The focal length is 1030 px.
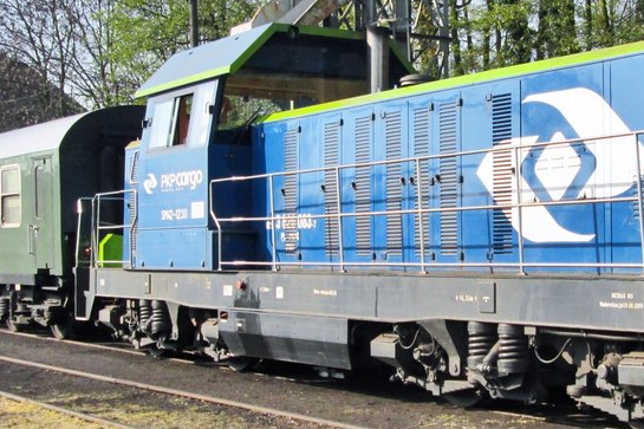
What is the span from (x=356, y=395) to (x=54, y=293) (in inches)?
300

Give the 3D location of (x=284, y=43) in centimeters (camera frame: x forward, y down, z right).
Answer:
(1141, -189, -41)

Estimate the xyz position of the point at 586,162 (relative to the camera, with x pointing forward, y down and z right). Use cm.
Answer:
(803, -41, 209)

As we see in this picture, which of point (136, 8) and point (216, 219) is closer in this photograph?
point (216, 219)

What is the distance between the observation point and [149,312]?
13.1 m

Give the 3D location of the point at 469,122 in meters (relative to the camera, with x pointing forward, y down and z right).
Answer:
(9.06, -0.82, 1.31)

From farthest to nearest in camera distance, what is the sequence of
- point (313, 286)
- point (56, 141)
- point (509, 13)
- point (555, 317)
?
point (509, 13), point (56, 141), point (313, 286), point (555, 317)

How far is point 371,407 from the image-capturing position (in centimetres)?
960

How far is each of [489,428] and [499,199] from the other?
194cm

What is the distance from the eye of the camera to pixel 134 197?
13.2m

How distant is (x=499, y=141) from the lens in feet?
28.9

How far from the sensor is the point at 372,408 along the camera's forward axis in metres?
9.53

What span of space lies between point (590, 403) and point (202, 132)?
5683mm

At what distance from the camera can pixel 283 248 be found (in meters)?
11.2

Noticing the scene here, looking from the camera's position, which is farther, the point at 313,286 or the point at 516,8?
the point at 516,8

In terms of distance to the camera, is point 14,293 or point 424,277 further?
point 14,293

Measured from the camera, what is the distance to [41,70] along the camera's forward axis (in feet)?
115

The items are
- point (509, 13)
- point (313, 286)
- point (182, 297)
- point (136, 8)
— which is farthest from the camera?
point (136, 8)

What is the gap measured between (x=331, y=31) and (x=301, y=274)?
320 centimetres

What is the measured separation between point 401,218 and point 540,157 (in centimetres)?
176

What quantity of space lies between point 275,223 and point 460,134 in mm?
2814

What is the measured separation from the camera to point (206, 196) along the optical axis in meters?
11.4

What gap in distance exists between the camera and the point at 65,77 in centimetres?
3476
